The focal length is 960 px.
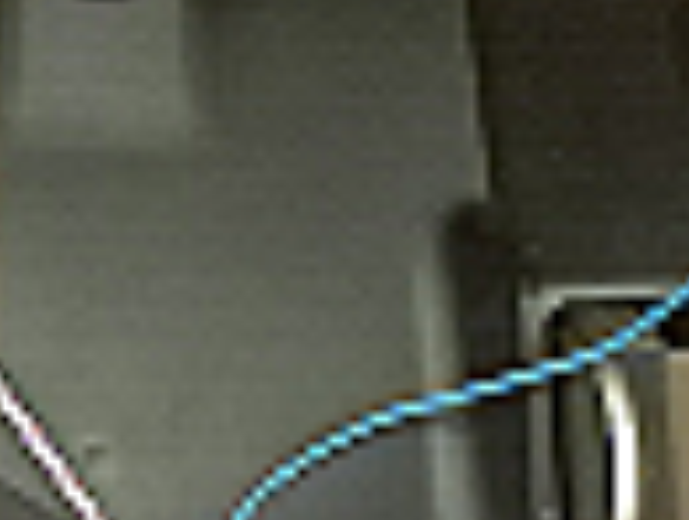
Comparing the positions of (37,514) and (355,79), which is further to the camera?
(355,79)

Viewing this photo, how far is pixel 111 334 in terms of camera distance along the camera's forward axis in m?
0.41

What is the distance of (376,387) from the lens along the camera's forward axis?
41.2 cm

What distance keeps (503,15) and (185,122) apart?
0.580 ft

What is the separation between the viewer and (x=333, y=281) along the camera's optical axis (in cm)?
42.4

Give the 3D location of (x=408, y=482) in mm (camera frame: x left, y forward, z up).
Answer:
(-27, 400, -93)

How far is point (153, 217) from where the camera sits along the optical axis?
42.4 centimetres

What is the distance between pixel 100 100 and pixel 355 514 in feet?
0.68

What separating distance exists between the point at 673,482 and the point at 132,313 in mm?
229

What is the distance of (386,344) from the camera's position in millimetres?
418

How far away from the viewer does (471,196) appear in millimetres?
445

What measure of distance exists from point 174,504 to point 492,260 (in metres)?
0.17

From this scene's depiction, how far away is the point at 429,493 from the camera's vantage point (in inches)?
15.72

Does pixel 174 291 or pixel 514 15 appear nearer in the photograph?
pixel 174 291

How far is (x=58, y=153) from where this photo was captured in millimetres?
427

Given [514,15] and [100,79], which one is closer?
[100,79]

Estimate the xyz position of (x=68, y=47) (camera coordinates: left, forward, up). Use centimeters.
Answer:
(11.6, 43.7, 9.1)

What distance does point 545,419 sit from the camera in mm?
402

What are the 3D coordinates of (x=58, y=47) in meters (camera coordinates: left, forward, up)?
(0.121, 0.437, 0.091)

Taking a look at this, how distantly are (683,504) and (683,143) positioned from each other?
224mm

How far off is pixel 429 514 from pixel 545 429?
0.06 m
